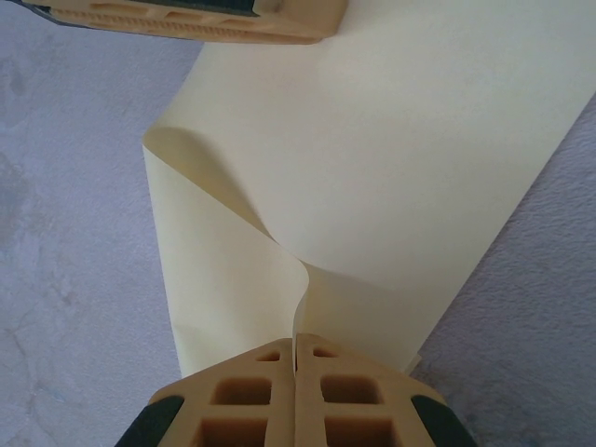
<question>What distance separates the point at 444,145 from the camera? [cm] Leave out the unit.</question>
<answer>8.3</answer>
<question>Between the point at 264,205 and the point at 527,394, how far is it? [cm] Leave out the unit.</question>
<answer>7.6</answer>
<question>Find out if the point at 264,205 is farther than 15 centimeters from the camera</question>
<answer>No.</answer>
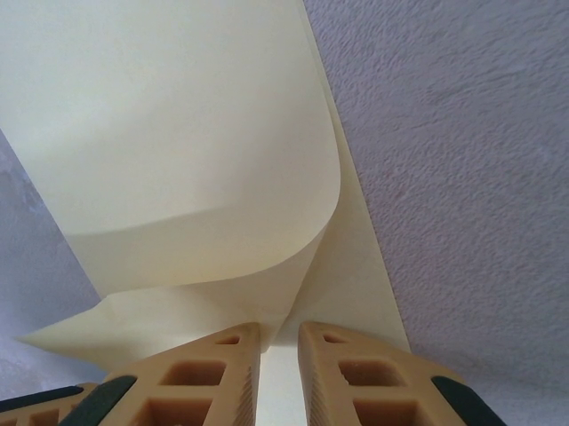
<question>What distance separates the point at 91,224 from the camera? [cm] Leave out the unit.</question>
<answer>11.1</answer>
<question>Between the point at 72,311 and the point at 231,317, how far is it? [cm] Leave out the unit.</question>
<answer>8.0</answer>
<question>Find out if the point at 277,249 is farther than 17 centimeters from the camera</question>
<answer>No.</answer>
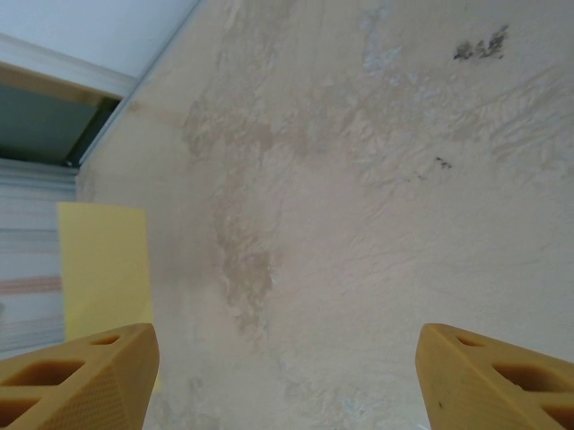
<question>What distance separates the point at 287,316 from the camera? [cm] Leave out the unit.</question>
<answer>32.0</answer>
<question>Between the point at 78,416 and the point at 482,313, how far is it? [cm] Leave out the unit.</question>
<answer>21.6</answer>
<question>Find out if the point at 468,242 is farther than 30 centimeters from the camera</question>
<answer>No.</answer>
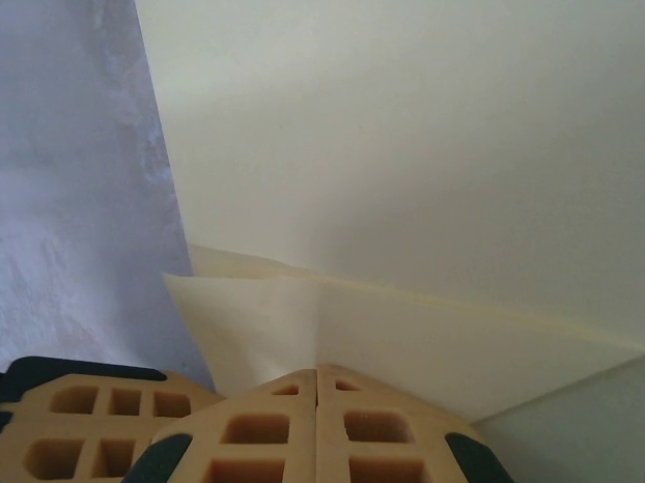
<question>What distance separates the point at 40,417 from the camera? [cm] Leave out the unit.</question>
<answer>9.3</answer>
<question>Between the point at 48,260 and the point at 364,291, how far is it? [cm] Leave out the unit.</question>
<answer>19.6</answer>
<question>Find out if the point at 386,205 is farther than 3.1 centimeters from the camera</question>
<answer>Yes.</answer>
